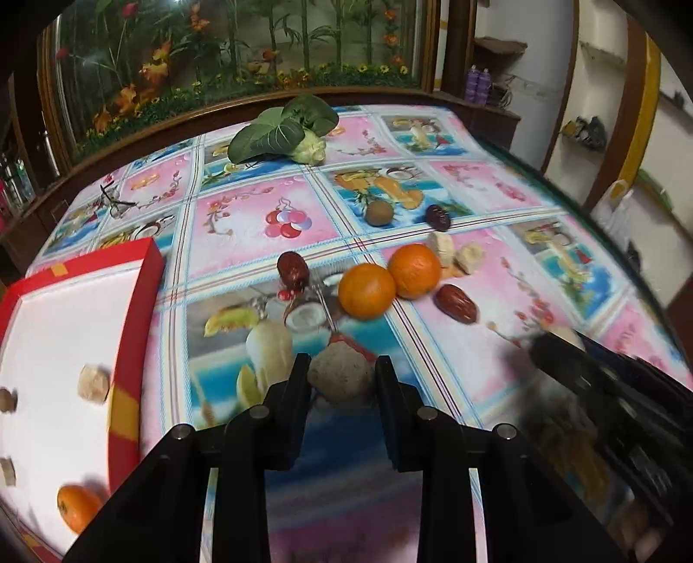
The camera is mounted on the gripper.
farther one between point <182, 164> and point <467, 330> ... point <182, 164>
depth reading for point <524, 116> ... 97.0 centimeters
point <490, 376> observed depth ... 12.7 centimeters
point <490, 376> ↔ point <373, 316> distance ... 7.6 centimeters
